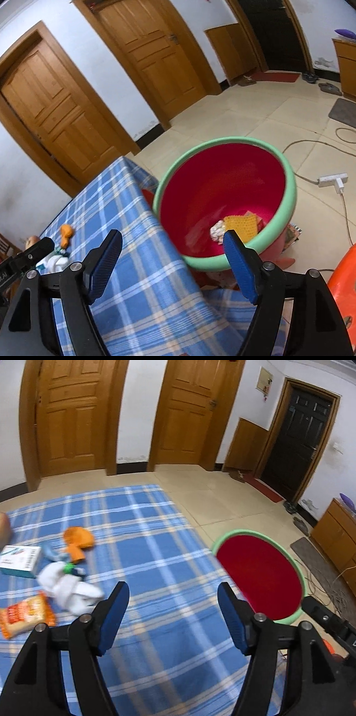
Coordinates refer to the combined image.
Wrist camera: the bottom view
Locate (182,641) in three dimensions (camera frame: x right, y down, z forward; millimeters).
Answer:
(6, 126, 177)

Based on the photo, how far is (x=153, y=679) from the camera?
136 mm

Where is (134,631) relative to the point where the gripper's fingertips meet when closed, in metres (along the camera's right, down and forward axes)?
(-0.049, 0.075, 0.045)

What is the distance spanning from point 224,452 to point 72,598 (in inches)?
96.95

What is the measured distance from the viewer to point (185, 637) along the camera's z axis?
0.595ft

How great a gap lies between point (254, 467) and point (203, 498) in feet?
5.397

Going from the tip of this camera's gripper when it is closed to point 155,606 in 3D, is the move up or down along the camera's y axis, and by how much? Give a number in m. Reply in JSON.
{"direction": "down", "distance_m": 0.051}

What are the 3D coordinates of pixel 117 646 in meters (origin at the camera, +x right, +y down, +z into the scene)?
(-0.070, 0.125, 0.155)

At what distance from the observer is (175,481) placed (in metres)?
1.725

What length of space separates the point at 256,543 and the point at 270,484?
2649 millimetres

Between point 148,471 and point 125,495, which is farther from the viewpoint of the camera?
point 148,471

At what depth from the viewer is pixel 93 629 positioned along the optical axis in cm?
6.6

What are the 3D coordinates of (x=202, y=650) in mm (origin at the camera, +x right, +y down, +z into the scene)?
(31, 137, 172)

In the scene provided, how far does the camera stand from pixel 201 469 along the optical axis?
7.257 ft

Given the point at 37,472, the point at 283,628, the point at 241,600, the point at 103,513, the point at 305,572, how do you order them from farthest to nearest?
the point at 37,472 → the point at 305,572 → the point at 103,513 → the point at 241,600 → the point at 283,628

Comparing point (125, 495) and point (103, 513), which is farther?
point (125, 495)

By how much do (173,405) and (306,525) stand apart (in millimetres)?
2195

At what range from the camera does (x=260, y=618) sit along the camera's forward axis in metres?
0.072

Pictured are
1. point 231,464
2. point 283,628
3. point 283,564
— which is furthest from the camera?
point 231,464

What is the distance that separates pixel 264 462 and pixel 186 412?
5.273ft

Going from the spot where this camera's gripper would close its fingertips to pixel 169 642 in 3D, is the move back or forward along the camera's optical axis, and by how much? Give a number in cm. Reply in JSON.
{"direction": "forward", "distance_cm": 4.4}

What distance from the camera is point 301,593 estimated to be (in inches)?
11.13

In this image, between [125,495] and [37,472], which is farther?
[37,472]

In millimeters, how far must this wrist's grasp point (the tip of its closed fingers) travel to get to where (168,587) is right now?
106

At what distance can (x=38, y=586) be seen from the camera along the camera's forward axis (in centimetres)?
17.5

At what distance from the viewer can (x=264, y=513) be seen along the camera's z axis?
1691mm

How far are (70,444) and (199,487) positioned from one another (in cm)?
150.1
